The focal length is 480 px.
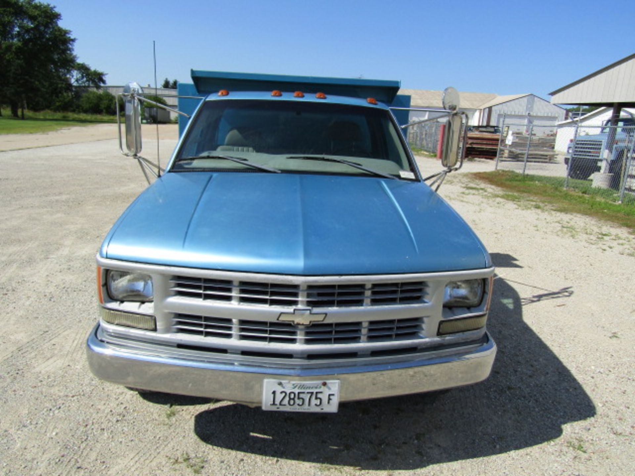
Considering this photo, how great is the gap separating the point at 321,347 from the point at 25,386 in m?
2.16

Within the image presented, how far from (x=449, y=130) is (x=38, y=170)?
12.4 m

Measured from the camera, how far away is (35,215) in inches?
310

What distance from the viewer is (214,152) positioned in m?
3.78

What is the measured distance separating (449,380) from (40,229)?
6.55 meters

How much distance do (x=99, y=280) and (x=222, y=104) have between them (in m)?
2.08

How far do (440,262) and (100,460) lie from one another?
210 cm

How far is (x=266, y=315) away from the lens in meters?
2.33

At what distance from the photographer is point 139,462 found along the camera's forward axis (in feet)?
8.48

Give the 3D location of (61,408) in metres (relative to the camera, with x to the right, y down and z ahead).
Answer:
(-1.59, 1.06, 3.00)

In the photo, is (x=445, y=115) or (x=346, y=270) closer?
(x=346, y=270)

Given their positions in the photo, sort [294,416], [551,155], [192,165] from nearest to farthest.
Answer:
[294,416]
[192,165]
[551,155]

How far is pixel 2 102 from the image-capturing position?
52.3 meters

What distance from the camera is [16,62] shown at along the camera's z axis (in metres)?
51.0

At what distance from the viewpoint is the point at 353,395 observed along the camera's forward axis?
2441 mm

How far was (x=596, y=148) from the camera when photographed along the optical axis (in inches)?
602

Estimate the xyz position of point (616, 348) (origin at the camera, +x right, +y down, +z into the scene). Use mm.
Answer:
(2616, 968, 4215)

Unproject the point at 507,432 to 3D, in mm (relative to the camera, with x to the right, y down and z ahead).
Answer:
(1183, 1212, 2996)

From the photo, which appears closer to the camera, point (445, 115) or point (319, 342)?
point (319, 342)

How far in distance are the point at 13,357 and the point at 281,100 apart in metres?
2.85

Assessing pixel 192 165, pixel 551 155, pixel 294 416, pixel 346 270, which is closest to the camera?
pixel 346 270

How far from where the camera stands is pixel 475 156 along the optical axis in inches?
1044
